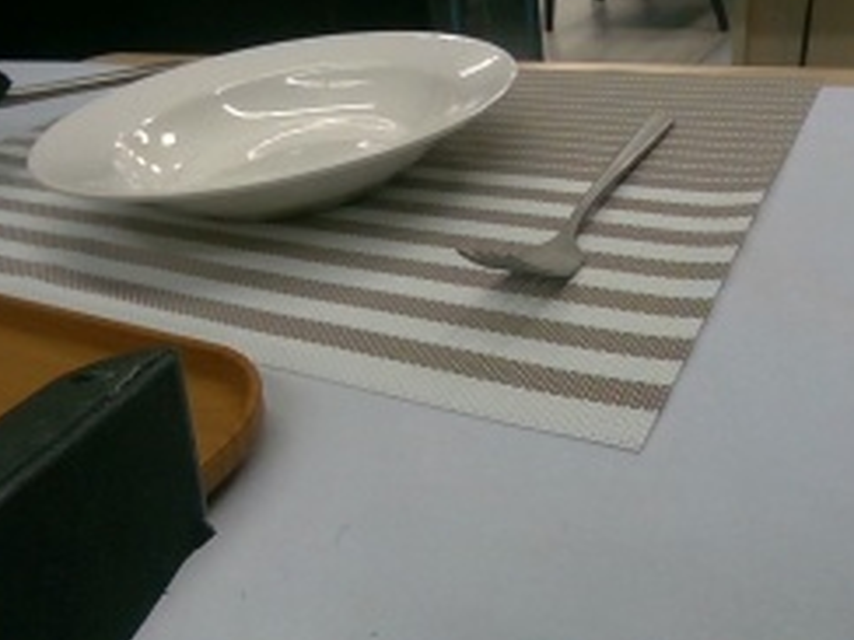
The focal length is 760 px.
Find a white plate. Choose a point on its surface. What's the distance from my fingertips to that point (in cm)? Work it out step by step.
Where the fingertips would meet: at (580, 428), depth ≈ 11.2 cm
White plate: at (257, 134), depth ≈ 39.3 cm
Forward = object depth - fingertip depth = 39.3 - 11.2 = 28.1 cm
Right of the fingertips ≈ -14.5 cm
Down from the fingertips ≈ -13.6 cm
Straight-line distance = sqrt(forward^2 + right^2 + down^2) = sqrt(28.1^2 + (-14.5)^2 + (-13.6)^2) = 34.4 cm
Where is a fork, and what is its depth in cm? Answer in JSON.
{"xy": [554, 257], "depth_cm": 26.7}
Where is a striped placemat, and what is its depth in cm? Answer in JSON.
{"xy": [337, 292], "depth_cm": 26.9}
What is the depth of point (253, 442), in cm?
19.6
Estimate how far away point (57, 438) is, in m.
0.067
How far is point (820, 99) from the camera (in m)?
0.374
